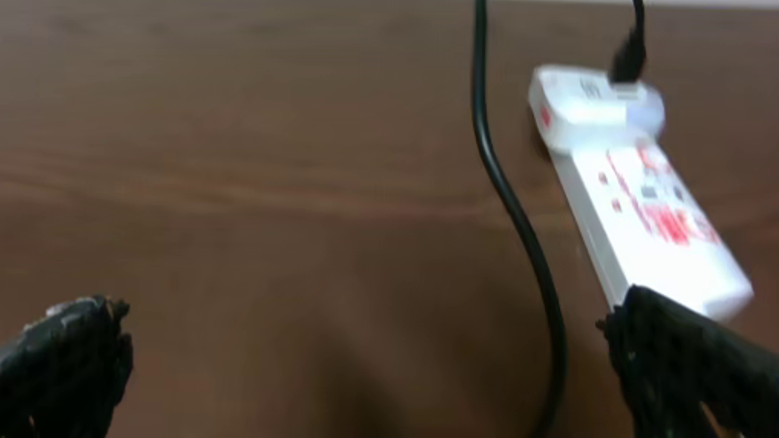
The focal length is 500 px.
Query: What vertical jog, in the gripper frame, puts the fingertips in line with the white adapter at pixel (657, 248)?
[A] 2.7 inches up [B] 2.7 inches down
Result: B
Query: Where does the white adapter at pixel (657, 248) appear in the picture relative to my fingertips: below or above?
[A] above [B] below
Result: A
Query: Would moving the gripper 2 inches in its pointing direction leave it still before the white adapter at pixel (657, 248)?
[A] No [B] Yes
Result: B
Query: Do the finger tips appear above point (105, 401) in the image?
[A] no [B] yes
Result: B
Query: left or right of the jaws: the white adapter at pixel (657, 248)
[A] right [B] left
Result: A
